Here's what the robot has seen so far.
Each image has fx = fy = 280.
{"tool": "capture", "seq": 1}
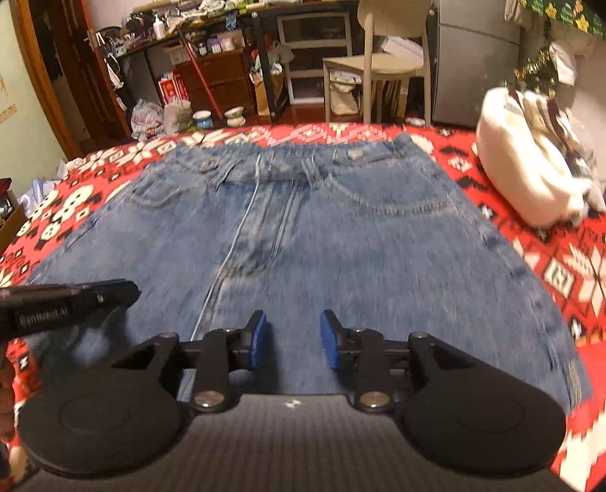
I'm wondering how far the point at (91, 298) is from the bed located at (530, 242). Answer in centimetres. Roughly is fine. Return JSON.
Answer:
{"estimate_cm": 36}
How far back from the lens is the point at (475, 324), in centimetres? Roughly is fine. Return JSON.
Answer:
{"estimate_cm": 15}
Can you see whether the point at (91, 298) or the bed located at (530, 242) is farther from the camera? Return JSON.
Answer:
{"estimate": "bed located at (530, 242)"}
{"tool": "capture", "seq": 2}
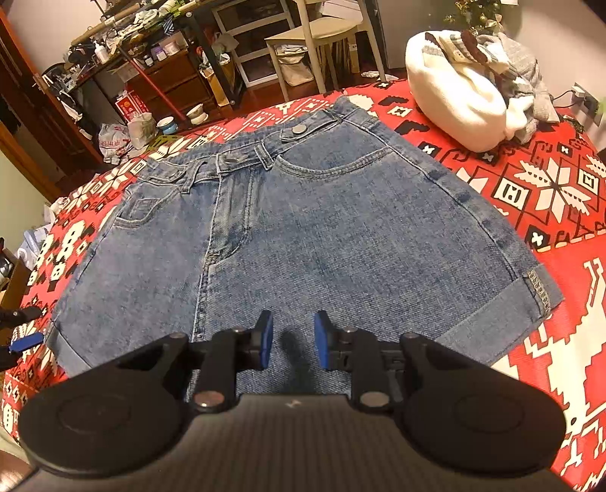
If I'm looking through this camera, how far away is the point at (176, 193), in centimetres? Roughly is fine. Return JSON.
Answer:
{"estimate_cm": 31}
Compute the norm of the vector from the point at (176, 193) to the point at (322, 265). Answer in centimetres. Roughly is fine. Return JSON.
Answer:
{"estimate_cm": 21}
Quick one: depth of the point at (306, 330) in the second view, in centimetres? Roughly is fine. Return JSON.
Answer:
{"estimate_cm": 19}
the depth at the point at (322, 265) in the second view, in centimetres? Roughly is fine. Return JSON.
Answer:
{"estimate_cm": 21}
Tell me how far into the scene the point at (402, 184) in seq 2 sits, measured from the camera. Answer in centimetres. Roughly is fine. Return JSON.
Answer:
{"estimate_cm": 23}
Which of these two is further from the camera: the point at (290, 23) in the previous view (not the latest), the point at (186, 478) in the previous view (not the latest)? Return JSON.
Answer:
{"estimate": "point at (290, 23) in the previous view (not the latest)"}
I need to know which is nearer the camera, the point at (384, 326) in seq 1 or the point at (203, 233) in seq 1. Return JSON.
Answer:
{"estimate": "point at (384, 326) in seq 1"}
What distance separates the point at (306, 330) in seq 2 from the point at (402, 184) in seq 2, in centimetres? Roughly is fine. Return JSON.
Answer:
{"estimate_cm": 15}
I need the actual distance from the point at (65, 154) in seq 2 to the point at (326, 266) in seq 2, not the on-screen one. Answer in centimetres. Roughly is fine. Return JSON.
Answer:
{"estimate_cm": 296}
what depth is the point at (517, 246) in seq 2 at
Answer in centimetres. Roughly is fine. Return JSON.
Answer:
{"estimate_cm": 16}
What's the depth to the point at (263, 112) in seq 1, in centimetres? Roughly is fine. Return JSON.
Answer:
{"estimate_cm": 167}
